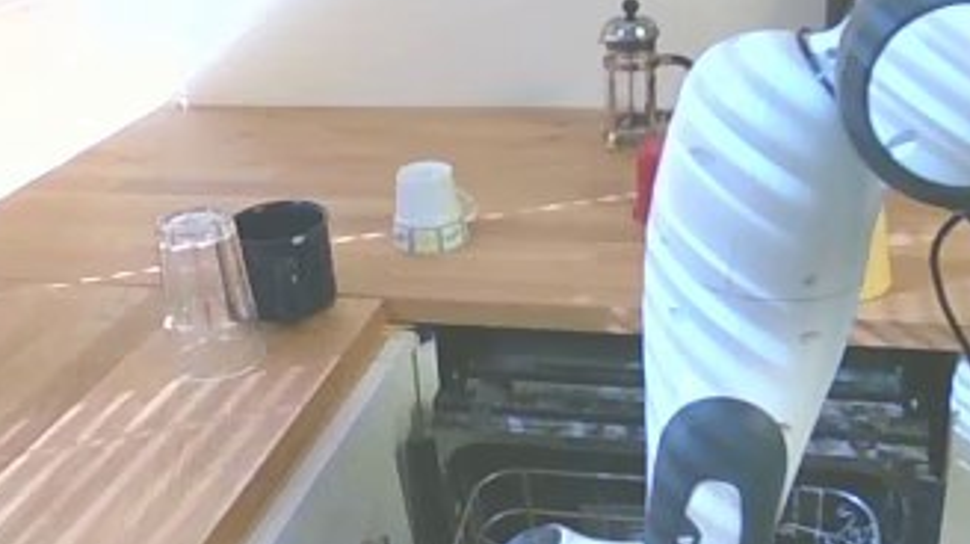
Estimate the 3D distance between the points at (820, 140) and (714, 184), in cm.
5.4
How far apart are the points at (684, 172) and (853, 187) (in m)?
0.08
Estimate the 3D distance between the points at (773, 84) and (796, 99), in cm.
1.3
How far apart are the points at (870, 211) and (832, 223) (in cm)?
2.7
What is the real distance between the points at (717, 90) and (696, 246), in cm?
7.9
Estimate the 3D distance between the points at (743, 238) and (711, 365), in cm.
6.6
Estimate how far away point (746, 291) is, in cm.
57.9
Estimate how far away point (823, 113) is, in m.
0.55
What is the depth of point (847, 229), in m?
0.57
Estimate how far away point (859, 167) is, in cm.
56.4
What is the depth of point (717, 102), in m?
0.57
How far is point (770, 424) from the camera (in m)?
0.57
